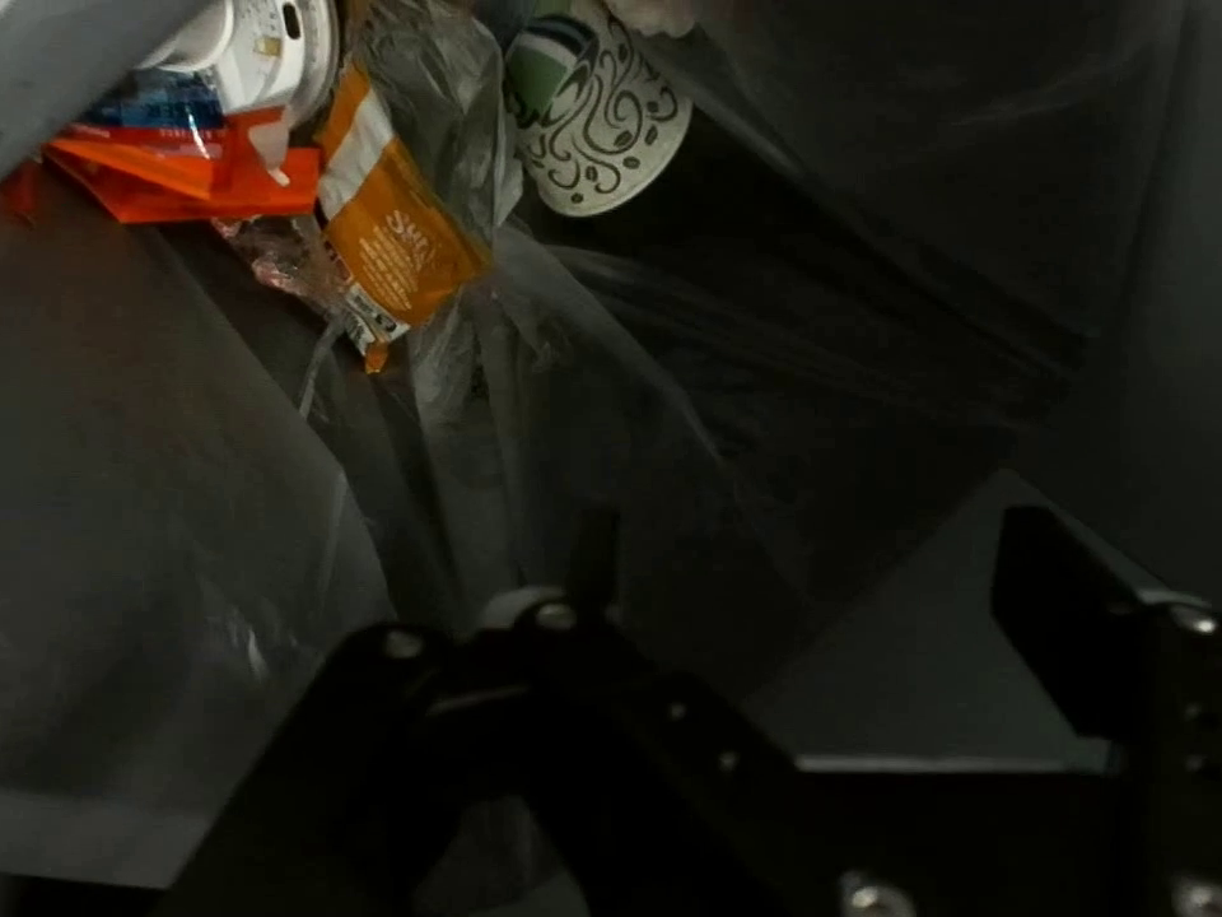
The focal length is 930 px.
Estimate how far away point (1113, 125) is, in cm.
31.7
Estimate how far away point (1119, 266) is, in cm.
38.5
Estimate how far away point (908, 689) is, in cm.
47.8
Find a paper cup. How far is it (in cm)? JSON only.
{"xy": [600, 112], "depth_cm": 39.7}
